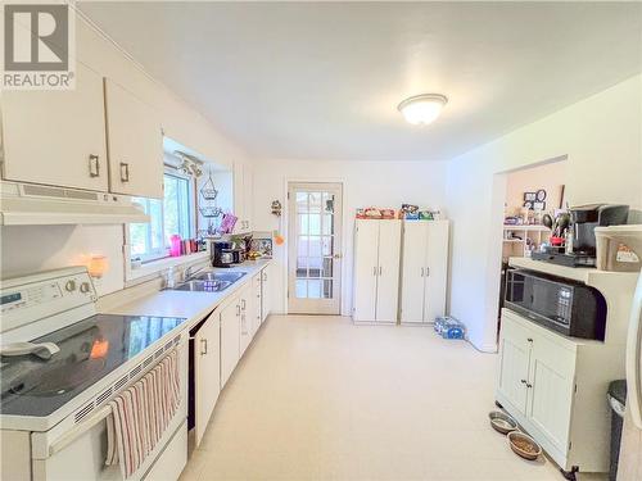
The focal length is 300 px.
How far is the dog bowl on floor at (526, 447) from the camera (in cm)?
192.9
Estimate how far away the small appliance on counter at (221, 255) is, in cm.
353.2
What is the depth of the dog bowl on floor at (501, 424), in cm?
216.1
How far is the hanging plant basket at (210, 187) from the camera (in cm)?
357.8
